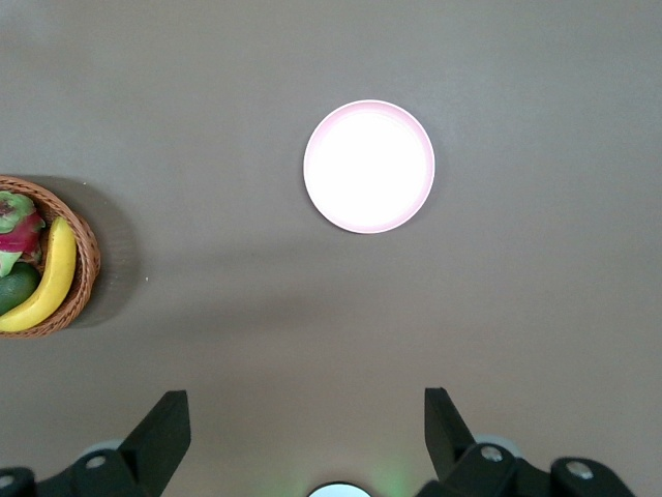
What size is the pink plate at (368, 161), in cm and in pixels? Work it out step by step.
Real size ≈ 19.4 cm
Edge pixels: (369, 100), (369, 232)
Size in pixels = 232 - 100 = 132 px
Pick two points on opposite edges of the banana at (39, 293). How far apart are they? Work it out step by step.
Real size ≈ 16.1 cm
Edge pixels: (19, 330), (73, 235)
Size in pixels = sqrt((73 - 19)^2 + (330 - 235)^2) = 109 px
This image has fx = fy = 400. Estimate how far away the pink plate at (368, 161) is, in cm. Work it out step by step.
Distance from the camera = focal length * real size / size in pixels = 400 * 19.4 / 132 = 58.8 cm
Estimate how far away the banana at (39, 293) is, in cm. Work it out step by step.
Distance from the camera = focal length * real size / size in pixels = 400 * 16.1 / 109 = 59.1 cm
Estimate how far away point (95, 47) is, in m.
0.592
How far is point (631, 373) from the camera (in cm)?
65.5
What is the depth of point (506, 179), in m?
0.609
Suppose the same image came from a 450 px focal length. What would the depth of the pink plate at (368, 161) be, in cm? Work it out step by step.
Distance from the camera = focal length * real size / size in pixels = 450 * 19.4 / 132 = 66.1 cm
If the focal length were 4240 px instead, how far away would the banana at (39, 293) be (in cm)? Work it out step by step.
Distance from the camera = focal length * real size / size in pixels = 4240 * 16.1 / 109 = 626.3 cm
